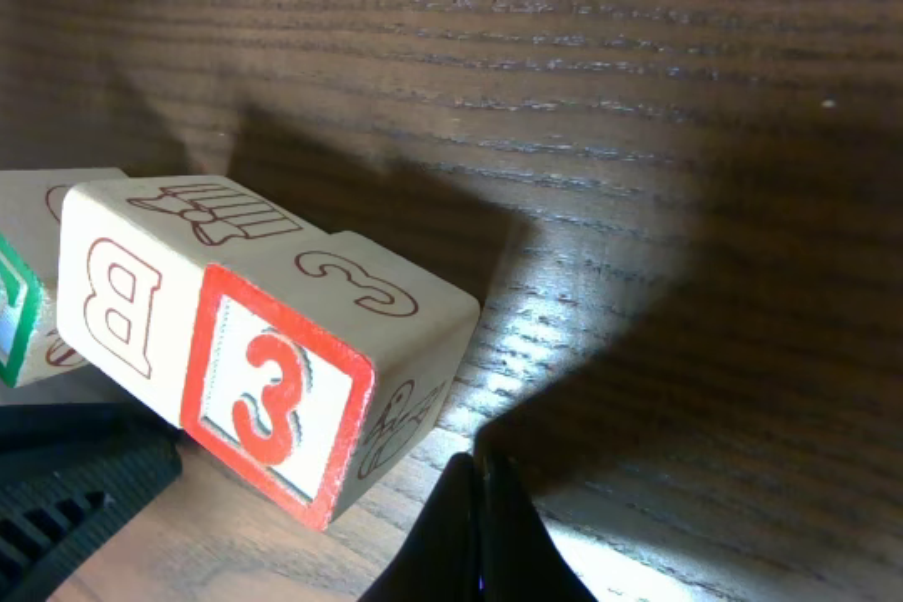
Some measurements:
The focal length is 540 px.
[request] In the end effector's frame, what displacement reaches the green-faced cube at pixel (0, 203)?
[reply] Left: 3.4 inches / up: 1.8 inches / forward: 1.0 inches
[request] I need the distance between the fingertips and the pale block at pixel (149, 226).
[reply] 2.6 inches
